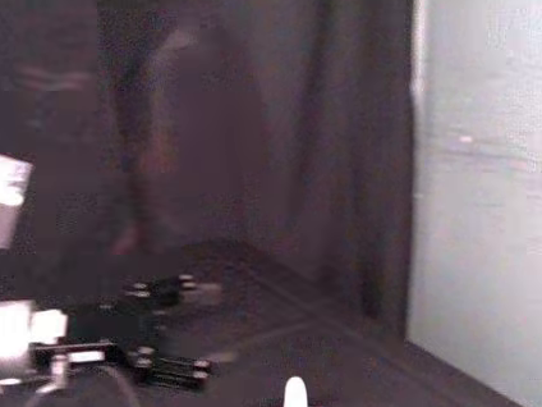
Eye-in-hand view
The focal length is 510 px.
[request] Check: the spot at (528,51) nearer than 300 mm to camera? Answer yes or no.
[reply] No.
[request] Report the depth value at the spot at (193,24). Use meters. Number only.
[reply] 0.757
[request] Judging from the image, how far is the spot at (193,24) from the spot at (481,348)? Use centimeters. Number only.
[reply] 70.6
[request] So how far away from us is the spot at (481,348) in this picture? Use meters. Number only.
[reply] 0.856
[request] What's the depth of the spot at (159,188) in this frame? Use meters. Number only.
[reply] 0.809
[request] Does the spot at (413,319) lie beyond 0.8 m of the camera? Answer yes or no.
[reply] Yes.
